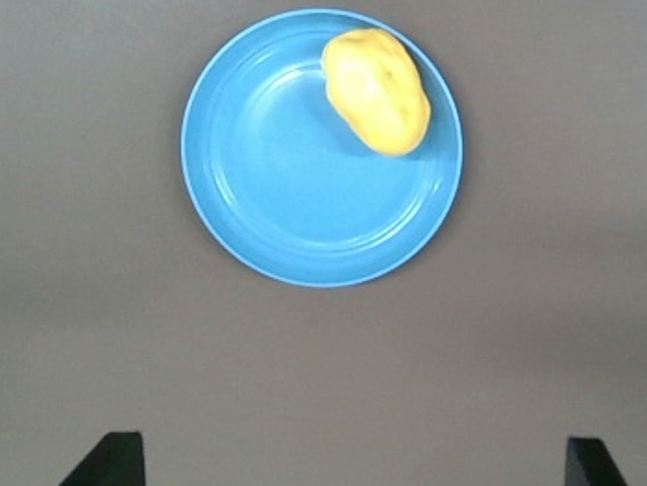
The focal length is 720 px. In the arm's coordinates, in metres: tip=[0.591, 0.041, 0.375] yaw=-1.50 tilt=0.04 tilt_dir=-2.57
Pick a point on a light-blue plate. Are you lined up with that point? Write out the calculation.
Light-blue plate: at (320, 211)
Going straight down, the gripper lands at: (381, 198)
Error right in the picture ≈ -0.045 m
Error up in the picture ≈ -0.009 m
Picture right, in the arm's axes = (cos(yaw), sin(yaw)) = (cos(-1.50), sin(-1.50)) = (0.071, -0.997)
Picture up, in the arm's axes = (-sin(yaw), cos(yaw)) = (0.997, 0.071)
Move = error right × picture right + error up × picture up = -0.045 × (0.071, -0.997) + (-0.009) × (0.997, 0.071) = (-0.012, 0.044) m
Target = tip + move = (0.591, 0.041) + (-0.012, 0.044) = (0.579, 0.085) m
Length of the move = √((-0.012)² + 0.044²) = 0.046 m
Lined up (within 0.02 m)? 0.046 ≥ 0.02, so no
